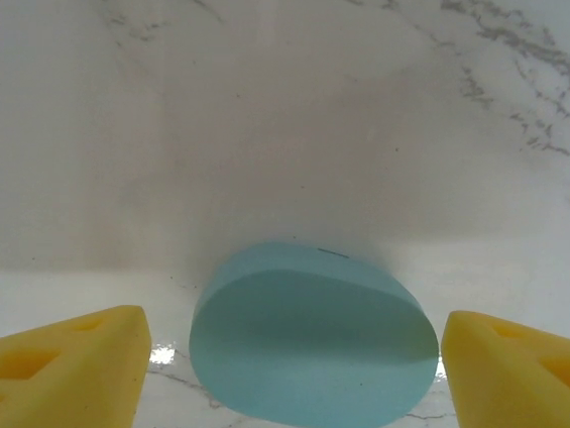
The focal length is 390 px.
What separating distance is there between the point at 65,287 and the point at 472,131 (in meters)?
0.12

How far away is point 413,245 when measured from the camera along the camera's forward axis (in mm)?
110

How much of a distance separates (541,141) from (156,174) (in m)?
0.10

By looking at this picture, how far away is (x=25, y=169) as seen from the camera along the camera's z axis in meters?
0.10

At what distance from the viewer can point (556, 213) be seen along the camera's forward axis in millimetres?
110

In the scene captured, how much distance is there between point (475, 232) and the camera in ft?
0.36

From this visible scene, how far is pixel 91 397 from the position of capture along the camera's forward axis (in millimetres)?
68

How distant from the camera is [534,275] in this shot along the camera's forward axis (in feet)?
0.38

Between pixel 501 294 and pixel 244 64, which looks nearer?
pixel 244 64

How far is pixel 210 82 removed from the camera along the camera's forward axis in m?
0.10

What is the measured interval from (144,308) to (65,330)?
0.115ft

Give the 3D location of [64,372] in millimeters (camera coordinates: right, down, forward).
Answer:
(-34, 25, 62)

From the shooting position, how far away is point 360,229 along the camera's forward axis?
10.8 cm

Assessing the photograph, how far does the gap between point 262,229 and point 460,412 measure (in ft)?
0.20

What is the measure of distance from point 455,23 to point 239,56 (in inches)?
2.10

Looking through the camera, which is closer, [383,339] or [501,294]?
[383,339]

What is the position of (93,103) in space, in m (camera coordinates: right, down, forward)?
(-0.046, -0.027, 0.095)

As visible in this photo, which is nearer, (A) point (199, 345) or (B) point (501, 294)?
(A) point (199, 345)

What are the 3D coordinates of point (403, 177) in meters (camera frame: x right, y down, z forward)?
(0.032, -0.010, 0.104)

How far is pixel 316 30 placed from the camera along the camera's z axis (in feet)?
0.30

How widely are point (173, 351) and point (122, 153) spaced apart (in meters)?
0.06
